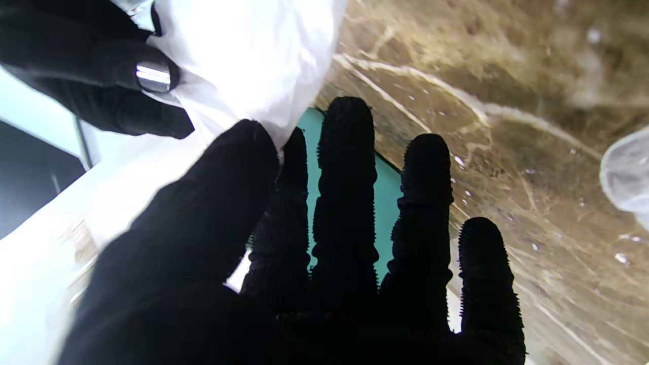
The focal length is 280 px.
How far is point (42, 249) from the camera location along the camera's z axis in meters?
0.901

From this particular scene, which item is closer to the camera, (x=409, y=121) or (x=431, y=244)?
(x=431, y=244)

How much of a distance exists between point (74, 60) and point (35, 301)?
1.102 meters

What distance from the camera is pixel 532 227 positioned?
0.154m

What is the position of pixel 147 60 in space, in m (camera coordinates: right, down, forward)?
(-0.086, -0.060, 0.131)

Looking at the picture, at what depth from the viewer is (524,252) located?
0.183 metres

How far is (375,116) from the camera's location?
0.213 m

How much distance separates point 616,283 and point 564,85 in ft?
0.360

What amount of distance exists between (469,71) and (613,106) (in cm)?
4.8

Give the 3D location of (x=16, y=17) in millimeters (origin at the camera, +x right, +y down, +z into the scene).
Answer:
(-141, -76, 121)

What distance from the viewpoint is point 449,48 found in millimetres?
110

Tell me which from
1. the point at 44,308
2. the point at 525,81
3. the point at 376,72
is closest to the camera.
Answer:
the point at 525,81

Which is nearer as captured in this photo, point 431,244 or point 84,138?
point 431,244

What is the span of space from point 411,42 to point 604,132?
3.13 inches

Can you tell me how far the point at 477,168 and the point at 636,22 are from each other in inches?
3.86

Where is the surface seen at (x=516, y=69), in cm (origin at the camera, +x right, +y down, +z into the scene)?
(6.4, -4.0, 9.4)

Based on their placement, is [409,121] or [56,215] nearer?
[409,121]

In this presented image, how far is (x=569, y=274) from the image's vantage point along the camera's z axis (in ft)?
0.515

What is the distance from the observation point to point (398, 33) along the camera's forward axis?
0.128m

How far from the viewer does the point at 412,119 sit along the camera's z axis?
0.571 feet

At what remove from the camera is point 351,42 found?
0.165m

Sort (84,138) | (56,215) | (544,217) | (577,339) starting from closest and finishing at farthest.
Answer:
(544,217) < (577,339) < (56,215) < (84,138)

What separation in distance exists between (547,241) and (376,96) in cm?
13.2
